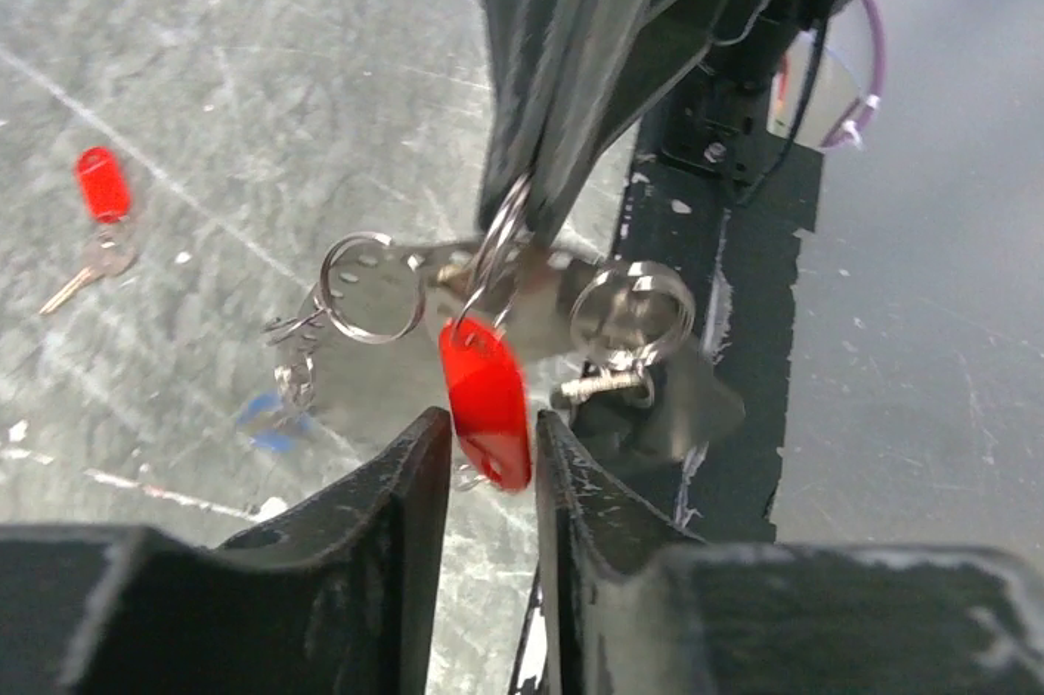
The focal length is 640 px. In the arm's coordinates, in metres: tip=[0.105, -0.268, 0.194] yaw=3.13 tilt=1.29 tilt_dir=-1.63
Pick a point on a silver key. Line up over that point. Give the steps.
Silver key: at (108, 256)
Spot straight below the gripper: (450, 519)
Gap right in the image: about -0.185 m
Gap up in the image: about 0.128 m
Image right, in the arm's axes = (cos(yaw), sin(yaw)) = (cos(3.13), sin(3.13)) = (-1.000, 0.012)
Image up, in the arm's axes = (-sin(yaw), cos(yaw)) = (-0.012, -1.000)
Move = gap right * image right + gap up * image up = -0.185 * (-1.000, 0.012) + 0.128 * (-0.012, -1.000) = (0.183, -0.130) m
New position = tip + move = (0.105, -0.268) + (0.183, -0.130) = (0.288, -0.398) m
Length of the move = sqrt(0.183^2 + (-0.130)^2) = 0.224 m
Already lined up (within 0.02 m)? 0.224 >= 0.02, so no
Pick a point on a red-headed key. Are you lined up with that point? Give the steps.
Red-headed key: at (99, 177)
Spot straight below the gripper: (450, 519)
Gap right in the image: about -0.197 m
Gap up in the image: about 0.171 m
Image right, in the arm's axes = (cos(yaw), sin(yaw)) = (cos(3.13), sin(3.13)) = (-1.000, 0.012)
Image up, in the arm's axes = (-sin(yaw), cos(yaw)) = (-0.012, -1.000)
Move = gap right * image right + gap up * image up = -0.197 * (-1.000, 0.012) + 0.171 * (-0.012, -1.000) = (0.195, -0.173) m
New position = tip + move = (0.105, -0.268) + (0.195, -0.173) = (0.300, -0.441) m
Length of the move = sqrt(0.195^2 + (-0.173)^2) = 0.261 m
Lined up (within 0.02 m)? 0.261 >= 0.02, so no
